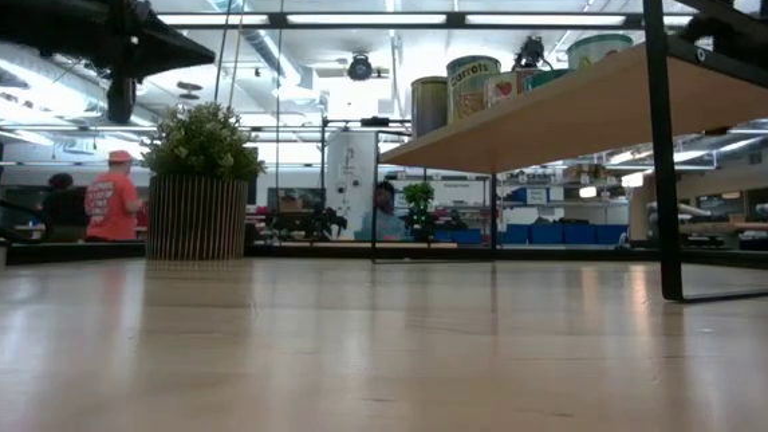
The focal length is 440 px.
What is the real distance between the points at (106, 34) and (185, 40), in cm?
7.0
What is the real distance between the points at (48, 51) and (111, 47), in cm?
5.7
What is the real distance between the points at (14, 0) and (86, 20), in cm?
5.3
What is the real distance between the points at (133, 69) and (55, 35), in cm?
6.5
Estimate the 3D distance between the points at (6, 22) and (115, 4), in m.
0.088
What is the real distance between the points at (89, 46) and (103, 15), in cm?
3.2
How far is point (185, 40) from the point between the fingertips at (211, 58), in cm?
2.9
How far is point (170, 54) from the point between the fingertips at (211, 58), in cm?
3.9
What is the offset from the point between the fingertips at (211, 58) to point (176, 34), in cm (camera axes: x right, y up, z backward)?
-2.8, 1.9, 2.0
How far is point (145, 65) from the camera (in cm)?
44.0
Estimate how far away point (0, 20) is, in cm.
38.2
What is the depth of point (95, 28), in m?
0.405
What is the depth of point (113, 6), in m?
0.416
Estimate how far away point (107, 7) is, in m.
0.418
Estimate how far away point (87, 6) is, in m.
0.408
